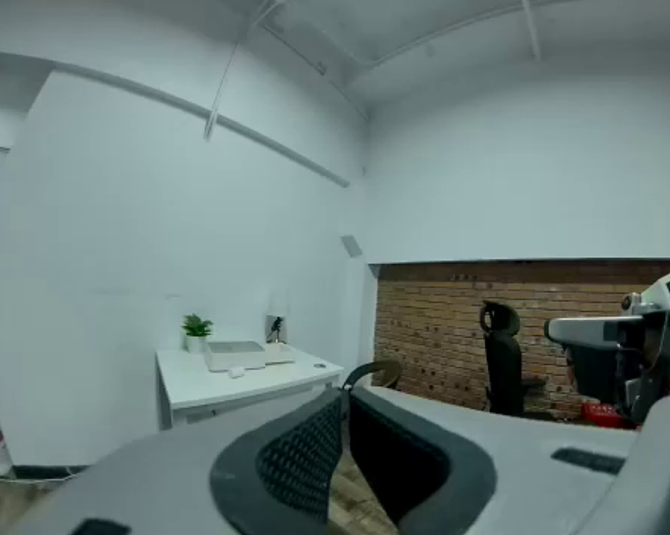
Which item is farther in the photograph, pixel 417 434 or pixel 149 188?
pixel 149 188

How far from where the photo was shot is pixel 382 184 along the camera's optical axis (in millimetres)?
2040

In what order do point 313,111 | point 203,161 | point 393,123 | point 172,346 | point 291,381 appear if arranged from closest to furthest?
point 291,381
point 172,346
point 203,161
point 313,111
point 393,123

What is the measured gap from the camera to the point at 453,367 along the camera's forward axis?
1.544 metres

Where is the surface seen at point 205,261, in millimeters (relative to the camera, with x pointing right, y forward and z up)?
(-747, 1227, 39)

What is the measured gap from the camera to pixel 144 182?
97.9cm

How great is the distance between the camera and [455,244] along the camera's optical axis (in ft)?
5.069

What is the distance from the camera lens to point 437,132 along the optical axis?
5.655 ft

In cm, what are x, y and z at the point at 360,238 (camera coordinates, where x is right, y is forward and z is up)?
(22.1, 201.7, 25.7)

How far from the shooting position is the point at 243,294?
4.568 feet

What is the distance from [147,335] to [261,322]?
2.276 ft

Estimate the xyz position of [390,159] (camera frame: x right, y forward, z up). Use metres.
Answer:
(0.514, 2.017, 1.015)

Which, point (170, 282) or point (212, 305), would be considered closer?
point (170, 282)

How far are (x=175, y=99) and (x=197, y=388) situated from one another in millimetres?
1511

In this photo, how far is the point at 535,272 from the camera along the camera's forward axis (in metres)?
1.253

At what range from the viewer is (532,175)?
1216mm

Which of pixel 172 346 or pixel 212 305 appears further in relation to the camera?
pixel 212 305

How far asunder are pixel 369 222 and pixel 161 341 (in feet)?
5.995

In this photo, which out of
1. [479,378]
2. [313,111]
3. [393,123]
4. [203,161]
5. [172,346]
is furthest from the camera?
[393,123]

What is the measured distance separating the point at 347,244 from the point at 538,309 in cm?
157.8

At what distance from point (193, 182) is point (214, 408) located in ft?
3.836

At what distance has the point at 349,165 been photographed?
2.046 metres

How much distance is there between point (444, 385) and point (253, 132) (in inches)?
91.26
